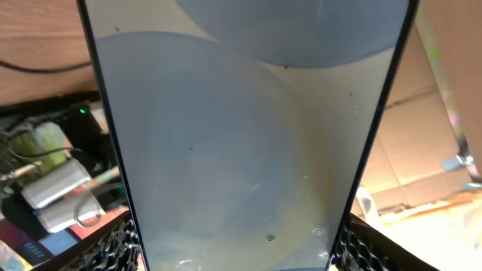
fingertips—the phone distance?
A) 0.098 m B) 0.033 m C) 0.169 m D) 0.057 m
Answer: D
